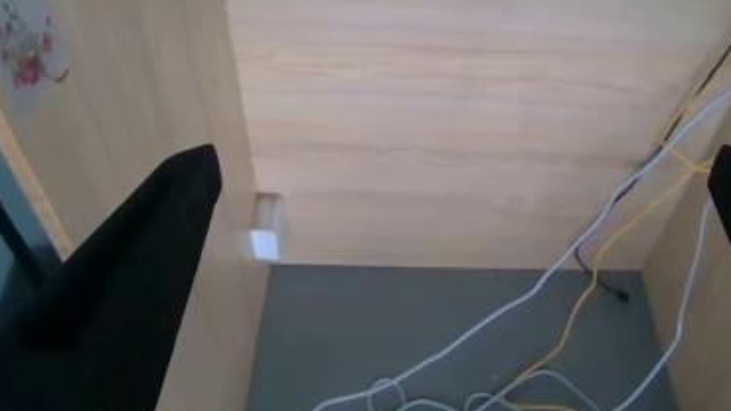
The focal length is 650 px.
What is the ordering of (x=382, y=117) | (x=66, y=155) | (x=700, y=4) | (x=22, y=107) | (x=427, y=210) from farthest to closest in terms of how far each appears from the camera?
(x=427, y=210), (x=382, y=117), (x=700, y=4), (x=66, y=155), (x=22, y=107)

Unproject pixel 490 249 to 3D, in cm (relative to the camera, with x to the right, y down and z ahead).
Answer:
(24.3, 8.8, 125.7)

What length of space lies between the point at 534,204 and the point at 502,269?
19.4 centimetres

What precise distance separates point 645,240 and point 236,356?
2.512 ft

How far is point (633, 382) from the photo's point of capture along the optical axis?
1.16 meters

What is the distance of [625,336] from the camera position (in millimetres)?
1213

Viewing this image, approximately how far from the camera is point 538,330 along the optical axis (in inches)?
48.00

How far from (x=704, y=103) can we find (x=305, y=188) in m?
0.65

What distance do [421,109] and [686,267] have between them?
54.7cm

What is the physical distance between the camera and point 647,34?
0.89 m

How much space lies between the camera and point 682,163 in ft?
3.49

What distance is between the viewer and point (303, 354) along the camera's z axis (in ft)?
3.93

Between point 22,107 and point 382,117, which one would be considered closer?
point 22,107

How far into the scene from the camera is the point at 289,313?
1248mm

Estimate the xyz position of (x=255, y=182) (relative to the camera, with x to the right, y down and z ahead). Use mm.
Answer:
(-177, -35, 1120)

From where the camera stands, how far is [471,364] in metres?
1.18

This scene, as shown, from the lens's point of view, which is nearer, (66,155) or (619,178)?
(66,155)

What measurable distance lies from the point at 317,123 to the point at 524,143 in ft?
1.08

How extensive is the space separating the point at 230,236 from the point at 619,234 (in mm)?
712

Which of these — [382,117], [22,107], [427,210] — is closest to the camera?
[22,107]

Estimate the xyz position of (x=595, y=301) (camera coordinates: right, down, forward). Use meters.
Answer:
(0.448, 0.189, 1.257)

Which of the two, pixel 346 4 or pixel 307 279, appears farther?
pixel 307 279

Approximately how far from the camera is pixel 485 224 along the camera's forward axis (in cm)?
120.5
